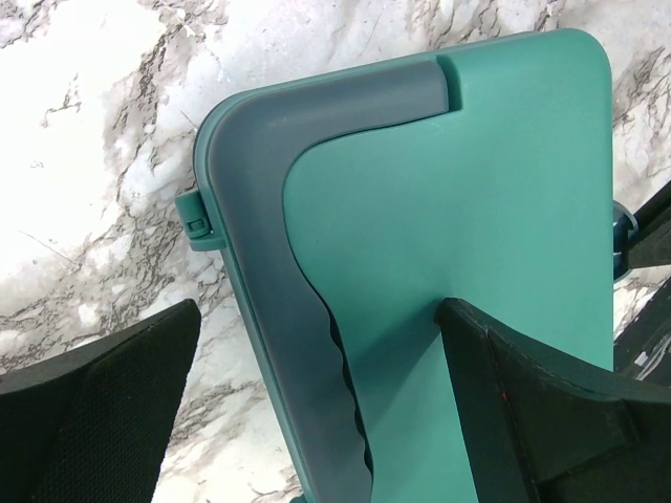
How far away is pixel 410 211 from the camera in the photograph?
0.435ft

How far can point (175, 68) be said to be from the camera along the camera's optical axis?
0.235 metres

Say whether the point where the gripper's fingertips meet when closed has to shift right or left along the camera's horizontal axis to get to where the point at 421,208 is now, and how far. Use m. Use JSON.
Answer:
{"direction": "right", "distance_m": 0.034}

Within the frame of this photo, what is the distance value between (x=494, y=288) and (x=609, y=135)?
76 millimetres

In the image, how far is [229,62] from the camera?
0.244 m

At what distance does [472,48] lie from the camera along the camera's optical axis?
5.31 inches

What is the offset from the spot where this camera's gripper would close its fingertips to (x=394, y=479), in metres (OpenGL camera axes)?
(0.029, -0.068, -0.009)

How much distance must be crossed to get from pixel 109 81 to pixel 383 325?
20.6cm

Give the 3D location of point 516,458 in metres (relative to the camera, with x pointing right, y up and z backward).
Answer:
(0.038, -0.044, -0.088)

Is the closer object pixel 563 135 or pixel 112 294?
pixel 563 135

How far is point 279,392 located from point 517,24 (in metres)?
0.312

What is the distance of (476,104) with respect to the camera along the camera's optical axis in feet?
0.436

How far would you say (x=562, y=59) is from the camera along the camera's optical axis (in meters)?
0.143

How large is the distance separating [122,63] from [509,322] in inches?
9.41

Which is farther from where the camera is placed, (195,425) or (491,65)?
(195,425)

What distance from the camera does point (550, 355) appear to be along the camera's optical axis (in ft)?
0.296

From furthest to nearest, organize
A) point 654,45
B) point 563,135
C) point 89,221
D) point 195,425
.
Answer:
point 654,45 > point 195,425 > point 89,221 > point 563,135

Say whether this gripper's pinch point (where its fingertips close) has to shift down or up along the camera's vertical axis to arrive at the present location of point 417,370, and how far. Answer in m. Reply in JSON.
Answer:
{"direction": "down", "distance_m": 0.023}

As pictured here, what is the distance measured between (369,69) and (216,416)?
0.862 ft

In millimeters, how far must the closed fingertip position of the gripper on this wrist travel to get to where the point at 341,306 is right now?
20

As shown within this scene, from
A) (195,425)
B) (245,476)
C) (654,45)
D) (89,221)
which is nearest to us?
(89,221)

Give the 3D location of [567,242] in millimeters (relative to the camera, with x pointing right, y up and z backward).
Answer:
(91, 6, -162)

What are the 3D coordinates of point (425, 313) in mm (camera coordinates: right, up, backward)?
(30, -20, -145)

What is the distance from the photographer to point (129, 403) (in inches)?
3.86

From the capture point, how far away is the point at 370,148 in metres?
0.122

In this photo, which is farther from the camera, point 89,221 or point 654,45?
point 654,45

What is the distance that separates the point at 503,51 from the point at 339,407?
132mm
